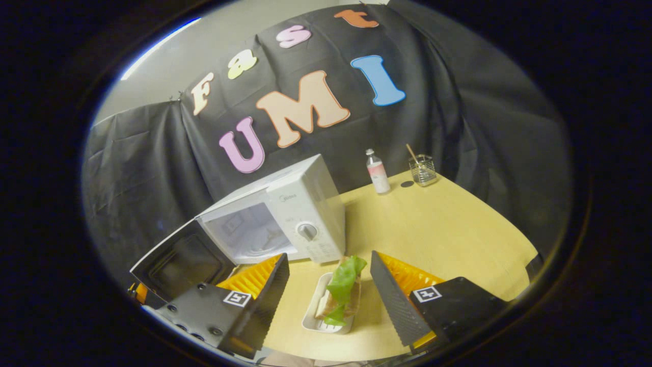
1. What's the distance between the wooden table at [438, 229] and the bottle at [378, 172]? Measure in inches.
Roughly 13.1 in
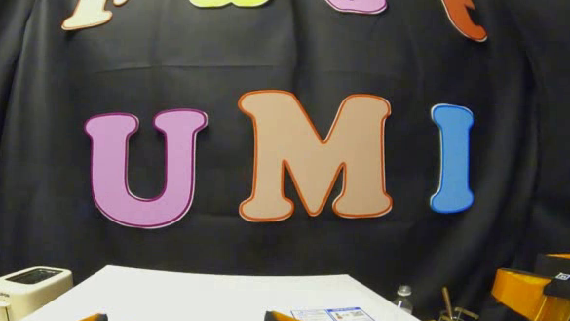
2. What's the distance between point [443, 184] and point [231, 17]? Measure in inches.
Roughly 26.6 in
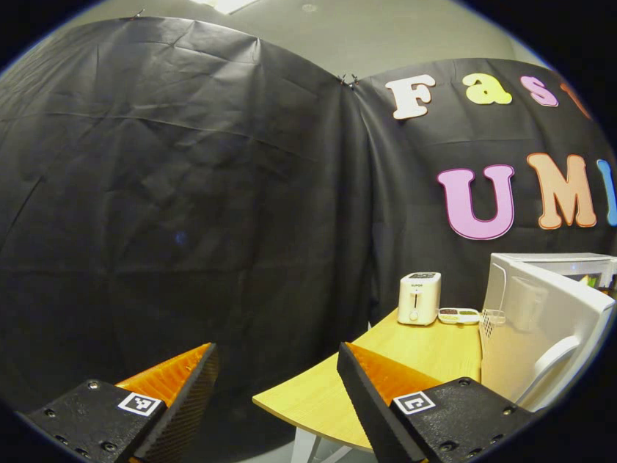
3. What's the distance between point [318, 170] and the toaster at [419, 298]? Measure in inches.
Roughly 22.2 in
